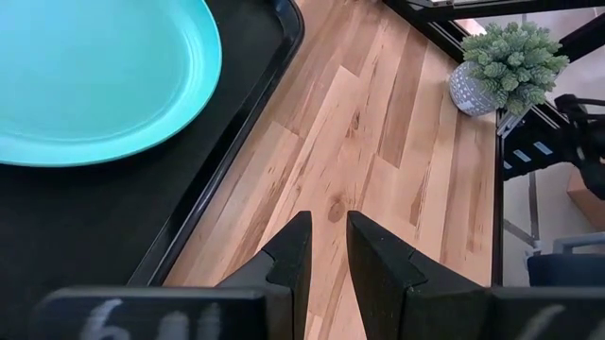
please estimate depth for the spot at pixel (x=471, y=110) about 51.2 centimeters
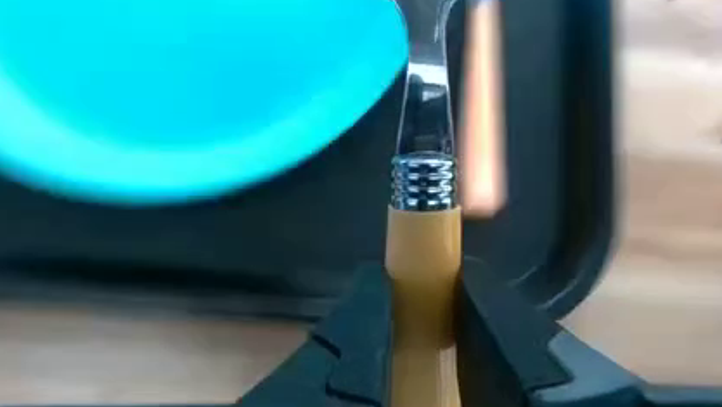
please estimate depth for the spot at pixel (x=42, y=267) about 25.0 centimeters
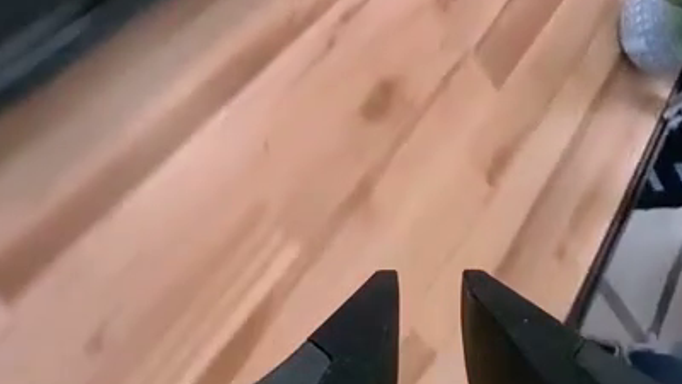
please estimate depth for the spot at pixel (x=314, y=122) about 34.0 centimeters
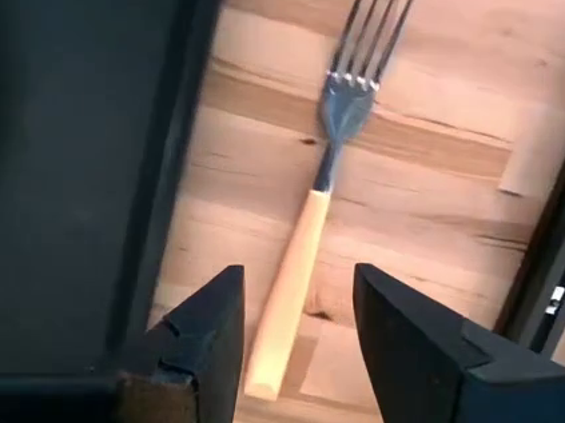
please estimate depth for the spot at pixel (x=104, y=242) about 20.8 centimeters
